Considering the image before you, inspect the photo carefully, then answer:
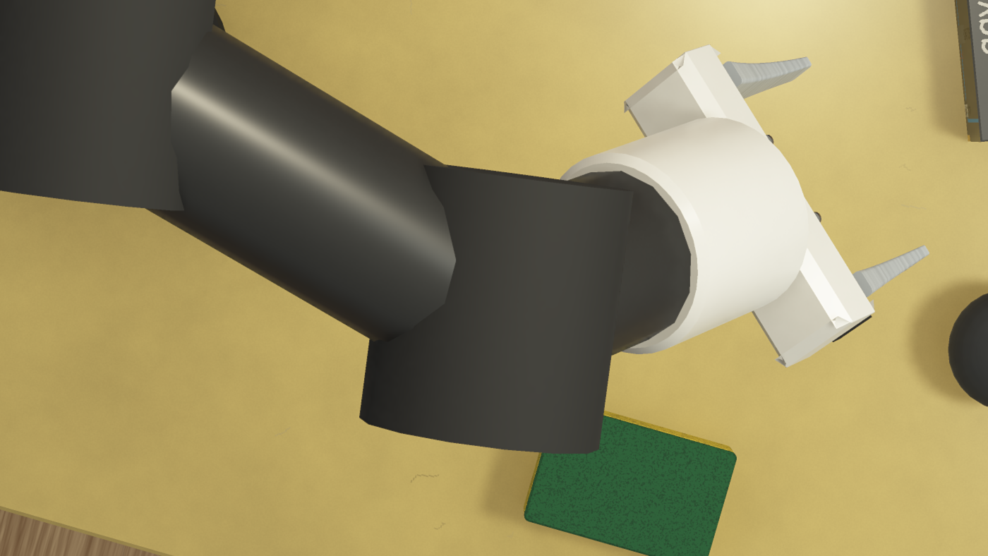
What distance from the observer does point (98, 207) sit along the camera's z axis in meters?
1.43

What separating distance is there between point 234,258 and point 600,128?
466mm

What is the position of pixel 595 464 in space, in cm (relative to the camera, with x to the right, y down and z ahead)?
(4.7, 8.6, 140.7)

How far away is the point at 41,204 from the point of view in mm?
1434

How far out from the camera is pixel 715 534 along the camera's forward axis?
1.44 metres

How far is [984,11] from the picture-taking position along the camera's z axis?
1.39m

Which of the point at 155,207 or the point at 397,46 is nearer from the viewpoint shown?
the point at 155,207

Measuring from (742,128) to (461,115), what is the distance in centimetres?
34.9

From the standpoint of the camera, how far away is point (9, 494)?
1.44 metres

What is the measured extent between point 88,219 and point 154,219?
3.1 centimetres

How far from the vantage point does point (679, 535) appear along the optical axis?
55.45 inches

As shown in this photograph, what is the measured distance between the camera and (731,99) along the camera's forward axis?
3.687 ft

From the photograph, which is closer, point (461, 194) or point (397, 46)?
point (461, 194)

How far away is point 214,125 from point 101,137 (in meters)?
0.04

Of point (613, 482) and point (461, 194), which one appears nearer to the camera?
point (461, 194)

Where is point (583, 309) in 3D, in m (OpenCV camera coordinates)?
(0.029, 0.010, 0.989)

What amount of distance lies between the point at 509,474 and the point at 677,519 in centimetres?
8.6

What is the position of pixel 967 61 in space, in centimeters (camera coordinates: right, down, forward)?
(21.9, -10.0, 140.6)

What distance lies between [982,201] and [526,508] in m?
0.26

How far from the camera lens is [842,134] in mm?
1432

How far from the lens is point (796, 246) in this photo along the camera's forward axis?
109.3 cm
